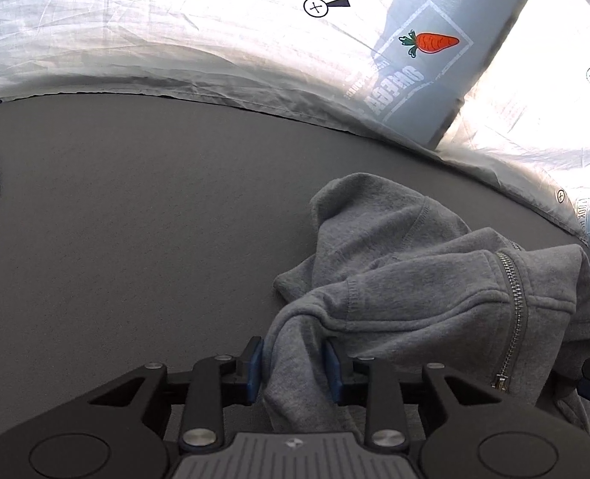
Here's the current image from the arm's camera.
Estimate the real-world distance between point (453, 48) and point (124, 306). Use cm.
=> about 43.9 centimeters
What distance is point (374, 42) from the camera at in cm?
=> about 32.7 centimeters
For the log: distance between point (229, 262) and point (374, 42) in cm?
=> about 31.1 centimeters
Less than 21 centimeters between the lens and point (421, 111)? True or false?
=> false
